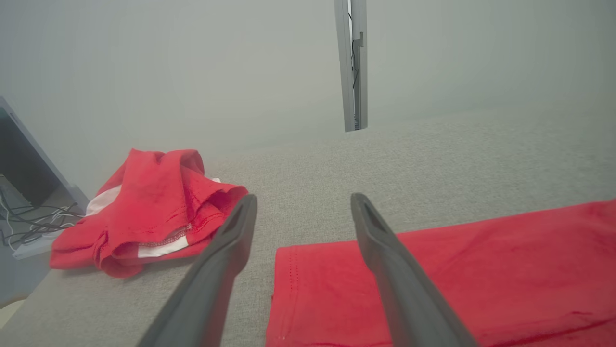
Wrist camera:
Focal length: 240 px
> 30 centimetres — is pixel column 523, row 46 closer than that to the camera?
No
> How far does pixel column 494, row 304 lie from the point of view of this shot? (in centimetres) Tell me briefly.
In this image, the depth of pixel column 494, row 304 is roughly 14.7 centimetres.
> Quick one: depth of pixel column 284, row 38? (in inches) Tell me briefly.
Pixel column 284, row 38 sits 23.3 inches from the camera.
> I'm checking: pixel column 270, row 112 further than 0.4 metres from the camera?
Yes
